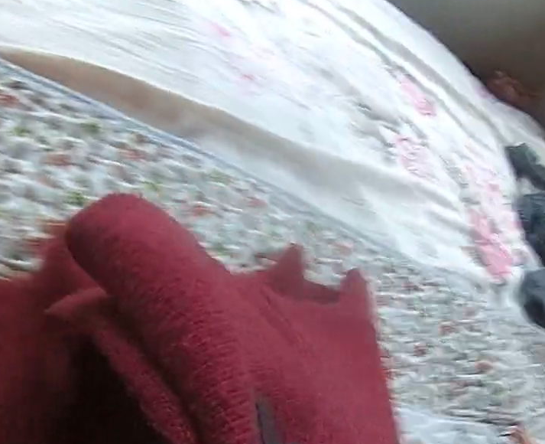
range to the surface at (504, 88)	1652 mm.
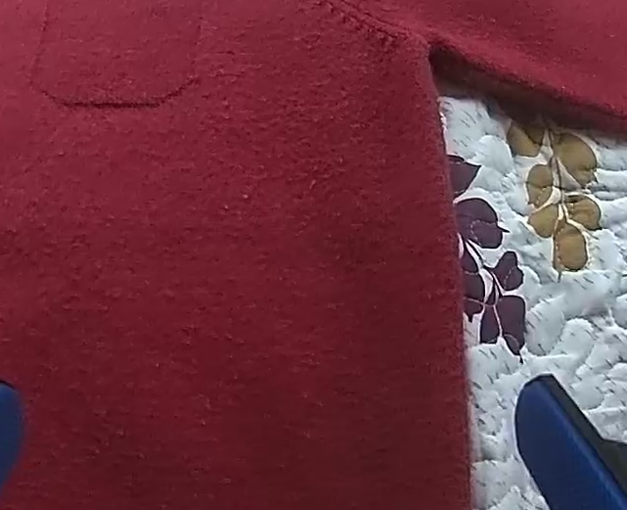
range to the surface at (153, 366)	233 mm.
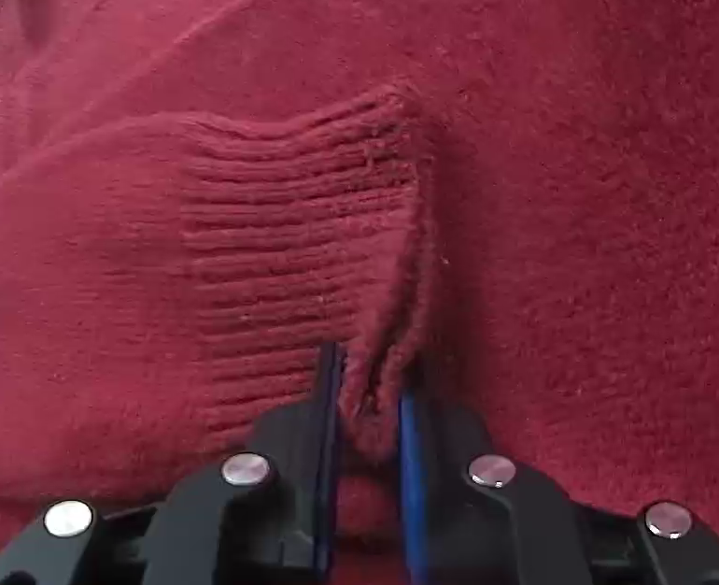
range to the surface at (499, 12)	101 mm.
